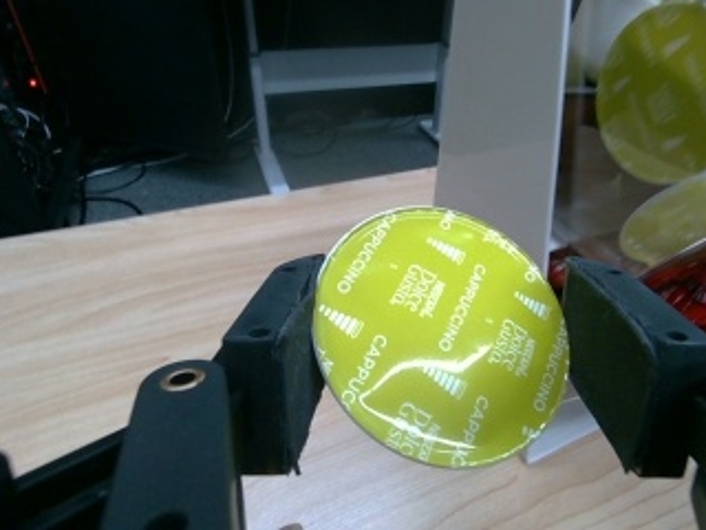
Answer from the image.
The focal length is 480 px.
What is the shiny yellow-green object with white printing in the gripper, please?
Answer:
A cappuccino coffee capsule
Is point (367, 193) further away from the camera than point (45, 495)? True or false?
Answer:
True
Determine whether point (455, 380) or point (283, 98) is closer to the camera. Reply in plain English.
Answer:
I'd say point (455, 380).
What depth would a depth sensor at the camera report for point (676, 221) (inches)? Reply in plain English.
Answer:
Maybe 5.8 inches.
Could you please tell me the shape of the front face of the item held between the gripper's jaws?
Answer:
Round, like a circle
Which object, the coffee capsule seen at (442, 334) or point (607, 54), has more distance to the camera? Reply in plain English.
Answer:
Point (607, 54) is further.
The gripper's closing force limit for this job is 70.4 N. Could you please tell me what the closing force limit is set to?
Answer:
70.4 N
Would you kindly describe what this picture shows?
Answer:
A black gripper holds a yellow-green Dolce Gusto cappuccino capsule above a light wooden table, beside a clear-fronted holder containing more capsules.
